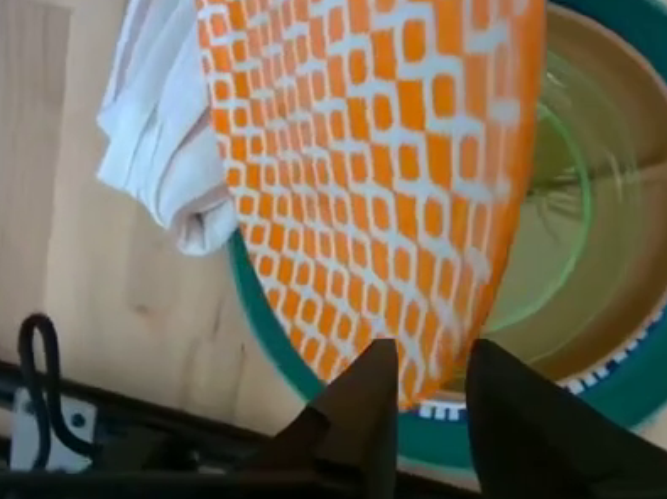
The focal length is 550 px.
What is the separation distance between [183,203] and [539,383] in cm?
21.6

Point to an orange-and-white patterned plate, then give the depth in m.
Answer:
(375, 147), 0.136 m

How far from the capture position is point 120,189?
0.33 m

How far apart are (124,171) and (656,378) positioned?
0.30 m

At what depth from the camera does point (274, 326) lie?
11.77 inches

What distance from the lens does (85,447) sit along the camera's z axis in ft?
1.10

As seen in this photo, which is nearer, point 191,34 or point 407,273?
point 407,273

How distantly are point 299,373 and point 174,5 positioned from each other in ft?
0.65

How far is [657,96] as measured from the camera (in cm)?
23.1

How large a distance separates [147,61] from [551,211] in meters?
0.22

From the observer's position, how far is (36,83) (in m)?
0.32

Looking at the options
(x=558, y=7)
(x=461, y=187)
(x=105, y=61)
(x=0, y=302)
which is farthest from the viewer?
(x=0, y=302)

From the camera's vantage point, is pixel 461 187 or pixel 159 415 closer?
pixel 461 187

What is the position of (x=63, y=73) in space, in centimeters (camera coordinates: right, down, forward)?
(-15.2, -9.9, 31.9)

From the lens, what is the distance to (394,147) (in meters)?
0.13

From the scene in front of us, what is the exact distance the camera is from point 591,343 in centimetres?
25.2

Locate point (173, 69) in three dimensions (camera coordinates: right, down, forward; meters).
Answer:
(-0.077, -0.086, 0.270)

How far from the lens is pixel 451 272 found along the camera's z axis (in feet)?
0.38
